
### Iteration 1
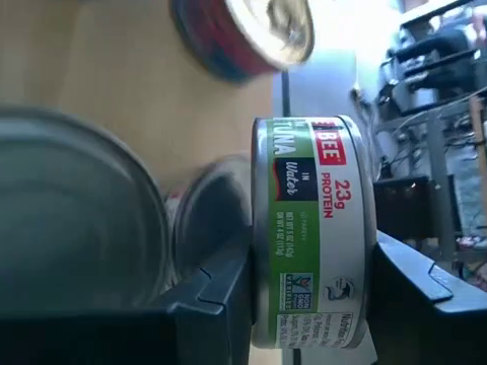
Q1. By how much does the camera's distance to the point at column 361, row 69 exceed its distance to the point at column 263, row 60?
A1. 278.1 cm

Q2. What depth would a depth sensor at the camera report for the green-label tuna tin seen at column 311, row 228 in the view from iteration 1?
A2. 8.2 cm

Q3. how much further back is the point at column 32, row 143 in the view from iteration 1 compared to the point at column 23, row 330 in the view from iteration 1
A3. 6.9 cm


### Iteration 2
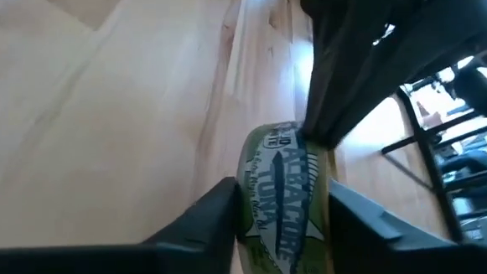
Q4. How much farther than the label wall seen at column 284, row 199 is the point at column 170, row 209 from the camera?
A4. 6.6 cm


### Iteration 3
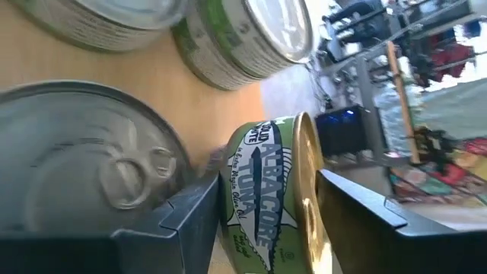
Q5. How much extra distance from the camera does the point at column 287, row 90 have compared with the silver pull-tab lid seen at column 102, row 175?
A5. 227.2 cm

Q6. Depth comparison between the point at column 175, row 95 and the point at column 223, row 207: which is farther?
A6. The point at column 175, row 95

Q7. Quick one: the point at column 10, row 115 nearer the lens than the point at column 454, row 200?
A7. Yep

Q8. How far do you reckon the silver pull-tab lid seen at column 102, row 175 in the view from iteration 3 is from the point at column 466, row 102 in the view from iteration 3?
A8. 471.3 cm


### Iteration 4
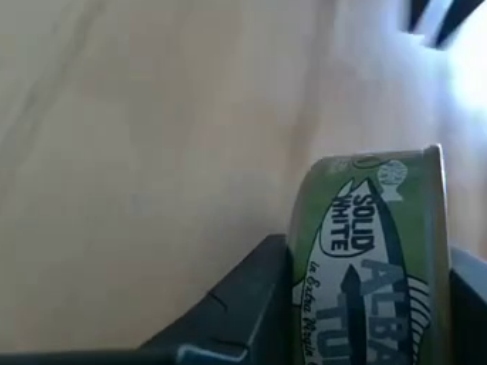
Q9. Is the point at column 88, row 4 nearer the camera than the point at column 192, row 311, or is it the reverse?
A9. The point at column 192, row 311

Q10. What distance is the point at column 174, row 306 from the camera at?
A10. 13.3 cm

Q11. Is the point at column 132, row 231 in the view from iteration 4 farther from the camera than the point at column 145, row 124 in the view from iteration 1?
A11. Nope

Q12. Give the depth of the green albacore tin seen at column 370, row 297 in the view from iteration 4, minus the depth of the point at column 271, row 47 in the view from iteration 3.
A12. -6.8 cm

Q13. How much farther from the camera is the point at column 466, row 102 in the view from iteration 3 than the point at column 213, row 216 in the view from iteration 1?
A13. 338.1 cm

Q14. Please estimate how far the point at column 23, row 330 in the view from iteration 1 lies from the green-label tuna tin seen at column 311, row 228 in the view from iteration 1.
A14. 6.0 cm

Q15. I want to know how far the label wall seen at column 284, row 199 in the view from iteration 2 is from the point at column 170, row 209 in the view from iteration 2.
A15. 8.7 cm

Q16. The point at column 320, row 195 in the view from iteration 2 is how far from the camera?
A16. 8.4 cm

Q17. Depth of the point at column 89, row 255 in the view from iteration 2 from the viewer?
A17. 3.5 cm

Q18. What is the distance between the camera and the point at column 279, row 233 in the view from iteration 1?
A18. 8.2 cm

